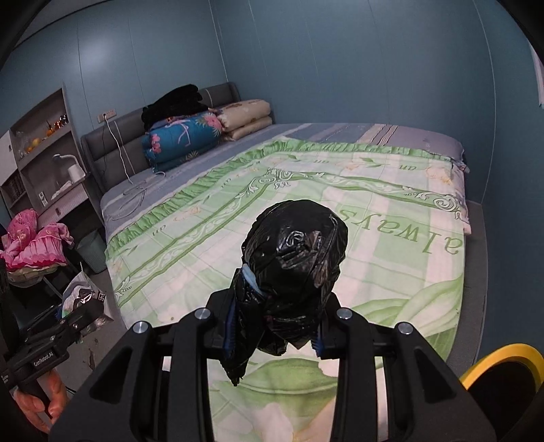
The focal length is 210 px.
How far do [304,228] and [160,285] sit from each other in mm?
489

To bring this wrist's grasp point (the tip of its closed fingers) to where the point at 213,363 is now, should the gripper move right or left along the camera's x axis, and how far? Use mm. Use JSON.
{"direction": "left", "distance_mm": 97}

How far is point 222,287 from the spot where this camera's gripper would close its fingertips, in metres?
0.327

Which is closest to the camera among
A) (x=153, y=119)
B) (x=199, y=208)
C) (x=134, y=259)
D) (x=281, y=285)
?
(x=281, y=285)

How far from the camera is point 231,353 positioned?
0.230 feet

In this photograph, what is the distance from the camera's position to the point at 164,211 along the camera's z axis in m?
0.838

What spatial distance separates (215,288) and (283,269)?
38.3 cm

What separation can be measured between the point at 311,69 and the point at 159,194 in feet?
5.248

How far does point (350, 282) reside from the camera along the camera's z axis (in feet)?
1.192

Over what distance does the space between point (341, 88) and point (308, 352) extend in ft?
5.932

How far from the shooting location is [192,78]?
187.6cm

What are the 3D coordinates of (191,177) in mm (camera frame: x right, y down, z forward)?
(-469, -249, 1128)

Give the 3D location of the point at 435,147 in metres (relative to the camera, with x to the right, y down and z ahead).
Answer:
(0.884, -0.401, 0.830)

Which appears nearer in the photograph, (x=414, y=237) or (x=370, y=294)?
(x=370, y=294)

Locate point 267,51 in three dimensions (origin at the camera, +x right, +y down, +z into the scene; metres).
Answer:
(-0.063, -1.726, 1.613)

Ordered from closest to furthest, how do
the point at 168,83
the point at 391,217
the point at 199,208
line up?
the point at 391,217, the point at 199,208, the point at 168,83

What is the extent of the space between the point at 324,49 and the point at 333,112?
1.963 ft

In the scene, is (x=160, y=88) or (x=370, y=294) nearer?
(x=370, y=294)

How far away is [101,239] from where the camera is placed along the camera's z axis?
1.330 m

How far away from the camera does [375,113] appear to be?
1.356 metres

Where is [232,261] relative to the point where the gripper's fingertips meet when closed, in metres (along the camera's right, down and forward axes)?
(-0.098, 0.061, 0.355)

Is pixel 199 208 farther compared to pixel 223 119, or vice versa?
pixel 223 119

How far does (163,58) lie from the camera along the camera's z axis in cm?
151.6

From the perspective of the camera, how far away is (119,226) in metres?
0.834

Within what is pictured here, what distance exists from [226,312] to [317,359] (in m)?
0.249

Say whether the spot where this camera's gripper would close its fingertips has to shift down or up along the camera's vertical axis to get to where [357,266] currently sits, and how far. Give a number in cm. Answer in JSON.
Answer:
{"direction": "down", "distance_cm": 5.4}

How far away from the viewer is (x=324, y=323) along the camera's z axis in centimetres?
8.3
